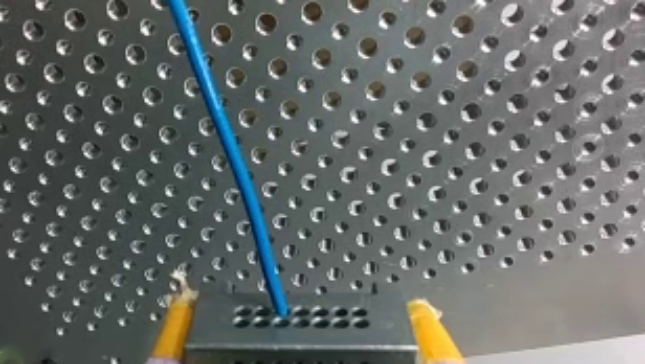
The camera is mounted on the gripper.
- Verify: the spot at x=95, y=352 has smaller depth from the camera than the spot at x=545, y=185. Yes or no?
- No.
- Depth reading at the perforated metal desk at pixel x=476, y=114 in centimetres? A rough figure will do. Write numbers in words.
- Thirty centimetres.
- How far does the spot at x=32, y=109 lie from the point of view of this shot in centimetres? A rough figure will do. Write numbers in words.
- Twenty-nine centimetres.
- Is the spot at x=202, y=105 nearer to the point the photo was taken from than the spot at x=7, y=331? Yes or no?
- Yes.
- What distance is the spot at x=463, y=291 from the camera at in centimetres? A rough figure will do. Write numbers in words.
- Thirty-five centimetres.
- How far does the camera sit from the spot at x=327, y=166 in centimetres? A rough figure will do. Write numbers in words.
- Thirty-one centimetres.
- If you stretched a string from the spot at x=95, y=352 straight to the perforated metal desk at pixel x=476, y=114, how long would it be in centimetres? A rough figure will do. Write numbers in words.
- Twenty-six centimetres.
